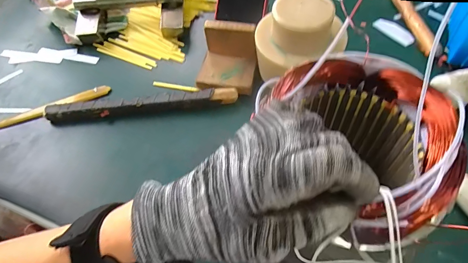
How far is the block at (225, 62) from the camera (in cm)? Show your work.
Edges: (239, 22), (239, 94)
True size ≈ 10.5 cm
Size in pixels = 94 - 22 = 72 px
Focal length ≈ 320 px
Distance from the camera = focal length * true size / size in pixels = 320 * 10.5 / 72 = 46.7 cm
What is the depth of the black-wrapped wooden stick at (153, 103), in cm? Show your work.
Edges: (43, 115), (238, 94)
True size ≈ 27.8 cm
Size in pixels = sqrt((238 - 43)^2 + (115 - 94)^2) = 196 px
Distance from the camera = focal length * true size / size in pixels = 320 * 27.8 / 196 = 45.4 cm
